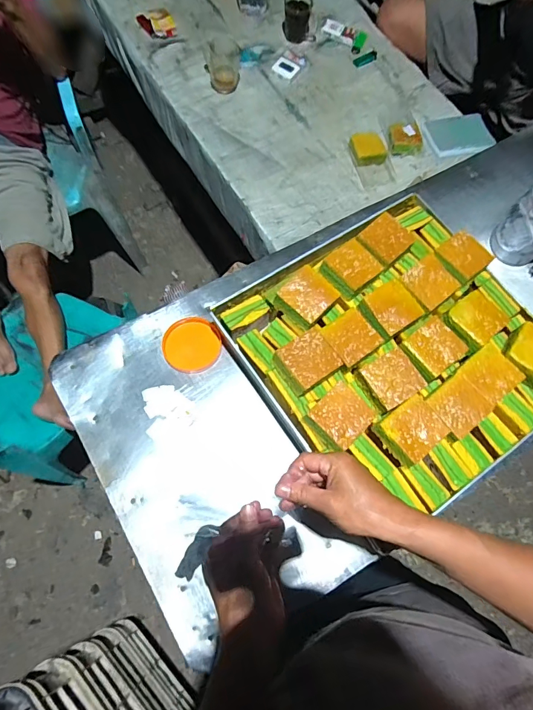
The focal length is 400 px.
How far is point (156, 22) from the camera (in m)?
1.039
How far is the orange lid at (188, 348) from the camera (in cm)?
68.4
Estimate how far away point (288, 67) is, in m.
1.047
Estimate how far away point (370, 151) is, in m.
0.961
